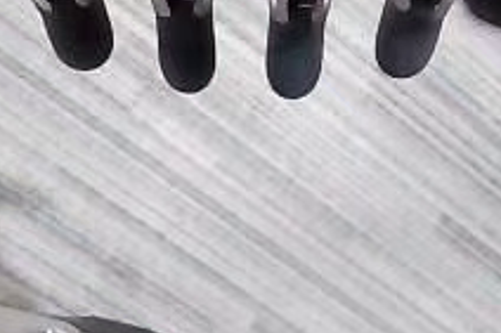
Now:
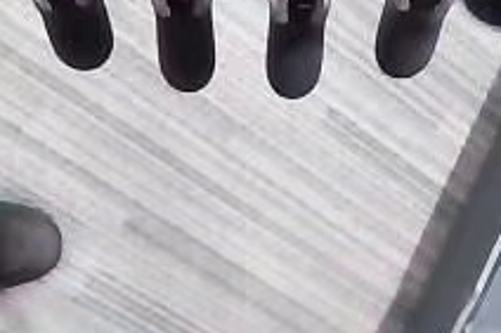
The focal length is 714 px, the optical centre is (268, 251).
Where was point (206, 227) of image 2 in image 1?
[326, 330]
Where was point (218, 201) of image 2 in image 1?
[338, 305]
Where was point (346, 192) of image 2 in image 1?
[456, 296]
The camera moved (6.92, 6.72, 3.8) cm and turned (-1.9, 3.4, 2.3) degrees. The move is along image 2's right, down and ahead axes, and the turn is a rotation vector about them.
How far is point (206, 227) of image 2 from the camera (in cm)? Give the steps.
Same point in image 1: (326, 330)
Lens distortion: small
With the camera's turn undone = (326, 330) rotated by (1.9, -3.4, -2.3) degrees = (286, 304)
Parallax in x = 286 - 206 = 80 px
Pixels from centre = 286 - 268 = 18 px
Depth = (focal length × move right - pixels from centre × move ahead) / parallax = (714 × 6.92 - 18 × 3.8) / 80 = (4940.88 - 68.4) / 80 = 4872.48 / 80 = 60.9 cm
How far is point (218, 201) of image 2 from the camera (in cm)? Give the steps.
Same point in image 1: (338, 305)
Lens distortion: small
With the camera's turn undone = (338, 305) rotated by (1.9, -3.4, -2.3) degrees = (297, 279)
Parallax in x = 297 - 218 = 79 px
Pixels from centre = 297 - 268 = 29 px
Depth = (focal length × move right - pixels from centre × move ahead) / parallax = (714 × 6.92 - 29 × 3.8) / 79 = (4940.88 - 110.2) / 79 = 4830.68 / 79 = 61.1 cm
